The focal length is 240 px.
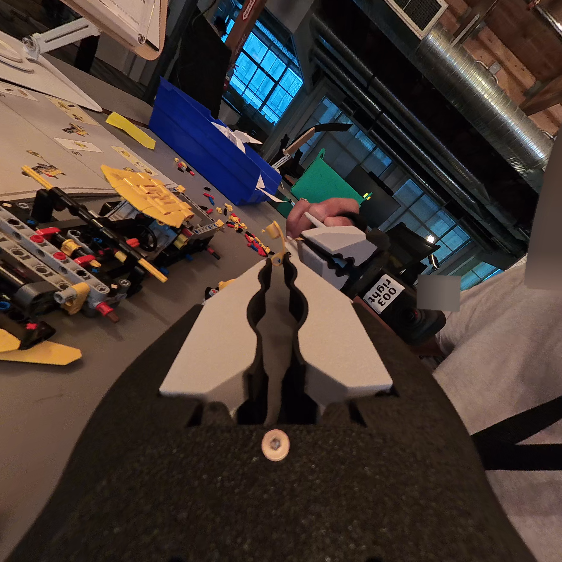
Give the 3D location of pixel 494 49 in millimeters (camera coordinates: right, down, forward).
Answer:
(2654, -2876, 2934)

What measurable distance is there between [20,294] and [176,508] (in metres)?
0.14

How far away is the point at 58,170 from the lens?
23.3 centimetres

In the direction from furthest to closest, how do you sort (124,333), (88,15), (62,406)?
(88,15)
(124,333)
(62,406)

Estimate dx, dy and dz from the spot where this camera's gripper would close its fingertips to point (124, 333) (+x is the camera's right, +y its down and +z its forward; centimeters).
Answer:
(-11.2, 5.2, 1.7)

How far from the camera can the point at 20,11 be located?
220.4 centimetres

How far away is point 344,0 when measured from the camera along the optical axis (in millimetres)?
3973

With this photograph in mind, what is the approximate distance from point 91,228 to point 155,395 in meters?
0.17

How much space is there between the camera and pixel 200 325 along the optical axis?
3.33 inches

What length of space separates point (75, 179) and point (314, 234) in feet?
0.85

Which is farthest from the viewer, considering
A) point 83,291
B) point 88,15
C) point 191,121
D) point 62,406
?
point 191,121

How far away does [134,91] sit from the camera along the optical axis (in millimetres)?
3307

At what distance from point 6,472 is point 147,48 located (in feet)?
1.85

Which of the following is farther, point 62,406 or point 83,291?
point 83,291

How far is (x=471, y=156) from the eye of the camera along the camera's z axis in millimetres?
4462

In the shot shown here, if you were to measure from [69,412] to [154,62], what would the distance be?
514.9 cm

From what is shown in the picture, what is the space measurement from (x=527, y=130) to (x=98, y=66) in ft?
17.26

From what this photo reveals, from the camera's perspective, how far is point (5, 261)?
0.460 ft

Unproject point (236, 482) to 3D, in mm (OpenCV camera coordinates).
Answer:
(-8, 38, 44)

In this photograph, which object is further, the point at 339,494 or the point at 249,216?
the point at 249,216

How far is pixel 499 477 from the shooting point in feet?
0.63

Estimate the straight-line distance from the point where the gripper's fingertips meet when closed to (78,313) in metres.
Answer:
0.14

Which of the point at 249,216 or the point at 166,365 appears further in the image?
the point at 249,216

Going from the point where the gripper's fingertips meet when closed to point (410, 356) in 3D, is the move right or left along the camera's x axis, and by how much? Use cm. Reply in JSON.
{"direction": "right", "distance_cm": 4.1}

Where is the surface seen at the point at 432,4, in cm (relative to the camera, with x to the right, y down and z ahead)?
(155.8, -284.1, 242.6)

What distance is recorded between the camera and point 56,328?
0.472 ft

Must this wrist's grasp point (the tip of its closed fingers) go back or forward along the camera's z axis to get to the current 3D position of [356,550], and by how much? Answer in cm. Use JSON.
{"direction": "back", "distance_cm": 11.5}
